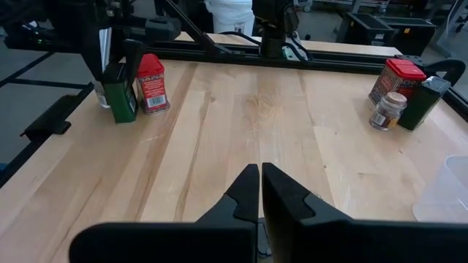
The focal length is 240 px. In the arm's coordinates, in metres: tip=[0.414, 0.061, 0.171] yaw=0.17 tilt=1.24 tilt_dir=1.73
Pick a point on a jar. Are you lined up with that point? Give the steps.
Jar: pixel (387, 113)
Where the gripper would land if lowered vertically: below the image
Offset right in the image ≈ 0.248 m
Offset up in the image ≈ 0.254 m
Image right, in the arm's axes = (cos(yaw), sin(yaw)) = (cos(0.17), sin(0.17)) = (0.986, 0.169)
Image up, in the arm's axes = (-sin(yaw), cos(yaw)) = (-0.169, 0.986)
Move = offset right × image right + offset up × image up = 0.248 × (0.986, 0.169) + 0.254 × (-0.169, 0.986) = (0.202, 0.292) m
Goal = tip + move = (0.414, 0.061) + (0.202, 0.292) = (0.616, 0.353) m
Length of the move = √(0.202² + 0.292²) = 0.355 m
Lined up (within 0.02 m)? 0.355 ≥ 0.02, so no
